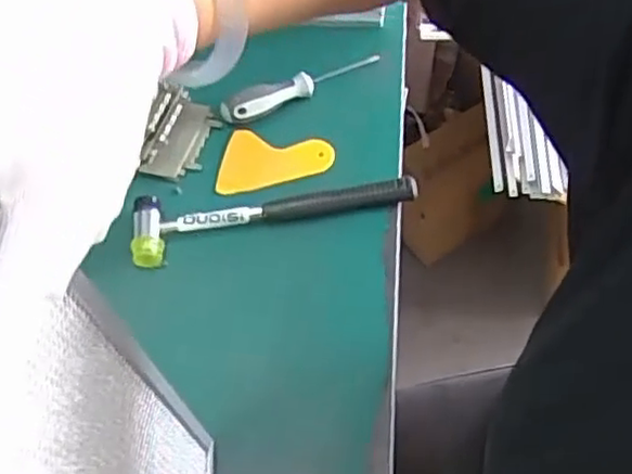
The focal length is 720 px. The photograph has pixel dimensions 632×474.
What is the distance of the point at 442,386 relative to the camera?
28.30 inches

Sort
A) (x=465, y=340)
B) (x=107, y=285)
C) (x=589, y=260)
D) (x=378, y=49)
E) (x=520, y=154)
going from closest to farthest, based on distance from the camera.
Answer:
(x=589, y=260) < (x=107, y=285) < (x=378, y=49) < (x=520, y=154) < (x=465, y=340)

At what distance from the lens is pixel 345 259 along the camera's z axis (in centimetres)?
63.2

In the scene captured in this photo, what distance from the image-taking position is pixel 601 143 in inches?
12.41

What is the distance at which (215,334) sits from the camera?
24.78 inches

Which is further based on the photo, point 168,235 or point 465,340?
point 465,340

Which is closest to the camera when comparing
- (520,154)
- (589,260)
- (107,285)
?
(589,260)

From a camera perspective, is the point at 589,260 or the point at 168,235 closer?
the point at 589,260

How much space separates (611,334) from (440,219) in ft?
3.50

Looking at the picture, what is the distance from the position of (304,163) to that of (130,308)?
197mm

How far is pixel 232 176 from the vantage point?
2.178 ft

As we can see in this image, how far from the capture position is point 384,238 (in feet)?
2.02

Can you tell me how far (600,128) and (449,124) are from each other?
995 millimetres

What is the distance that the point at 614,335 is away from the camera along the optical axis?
27.7 centimetres

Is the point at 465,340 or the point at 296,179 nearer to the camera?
the point at 296,179

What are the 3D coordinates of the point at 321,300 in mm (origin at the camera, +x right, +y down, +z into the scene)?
(5, 57, 636)

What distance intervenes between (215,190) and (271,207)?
0.07 meters

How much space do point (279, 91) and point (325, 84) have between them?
0.05 meters

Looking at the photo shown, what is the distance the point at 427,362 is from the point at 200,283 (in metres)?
0.76

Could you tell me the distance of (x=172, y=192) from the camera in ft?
2.21

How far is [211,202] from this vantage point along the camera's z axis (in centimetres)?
66.1

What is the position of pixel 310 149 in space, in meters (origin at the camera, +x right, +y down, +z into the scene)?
(-0.004, -0.079, 0.671)

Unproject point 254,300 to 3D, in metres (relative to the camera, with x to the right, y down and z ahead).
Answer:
(-0.053, 0.057, 0.639)
